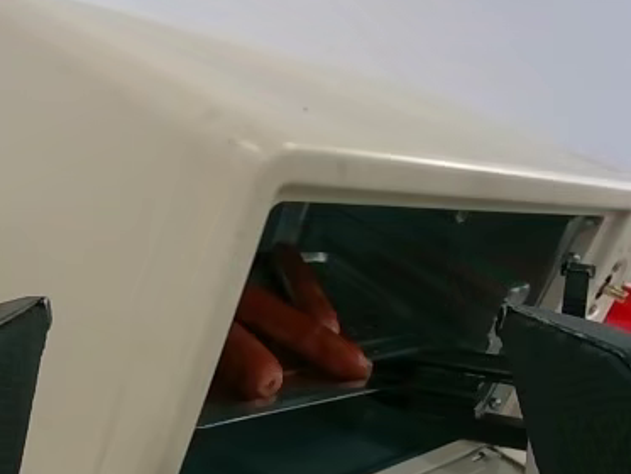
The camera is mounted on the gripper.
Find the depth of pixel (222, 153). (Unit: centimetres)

16.3

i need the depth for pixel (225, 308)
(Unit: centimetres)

16.8

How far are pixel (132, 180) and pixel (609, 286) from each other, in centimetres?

28.1

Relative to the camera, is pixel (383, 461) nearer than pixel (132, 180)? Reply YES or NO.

NO

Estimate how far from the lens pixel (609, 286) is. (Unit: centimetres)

36.9

